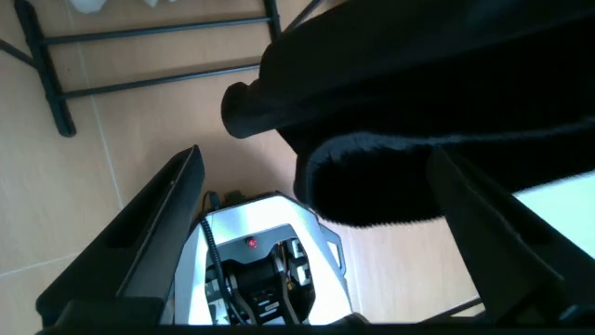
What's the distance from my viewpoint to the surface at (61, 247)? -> Around 926 mm.
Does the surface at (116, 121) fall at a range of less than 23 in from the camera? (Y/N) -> N
